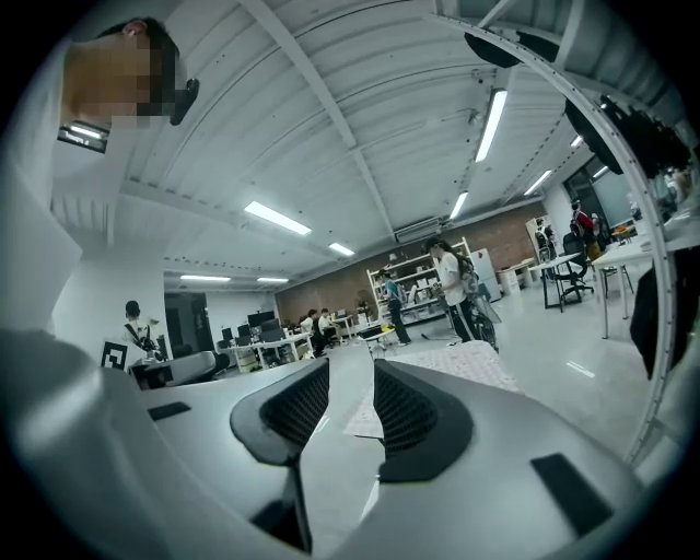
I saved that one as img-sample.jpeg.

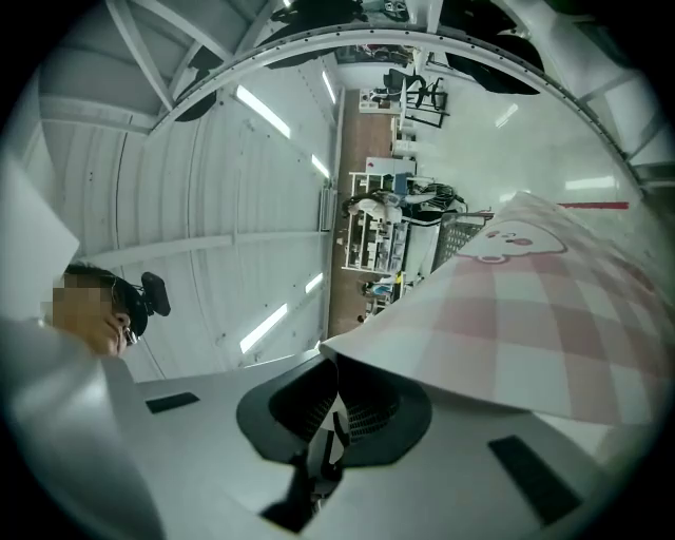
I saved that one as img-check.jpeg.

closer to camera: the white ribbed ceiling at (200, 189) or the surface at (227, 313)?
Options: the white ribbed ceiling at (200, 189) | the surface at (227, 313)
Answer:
the white ribbed ceiling at (200, 189)
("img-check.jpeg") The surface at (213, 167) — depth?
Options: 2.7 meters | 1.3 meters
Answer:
1.3 meters
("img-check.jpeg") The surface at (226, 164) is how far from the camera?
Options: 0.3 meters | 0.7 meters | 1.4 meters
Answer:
1.4 meters
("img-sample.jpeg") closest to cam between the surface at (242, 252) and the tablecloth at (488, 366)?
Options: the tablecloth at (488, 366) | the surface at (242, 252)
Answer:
the tablecloth at (488, 366)
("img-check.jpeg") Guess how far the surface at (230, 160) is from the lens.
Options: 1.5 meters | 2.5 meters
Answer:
1.5 meters
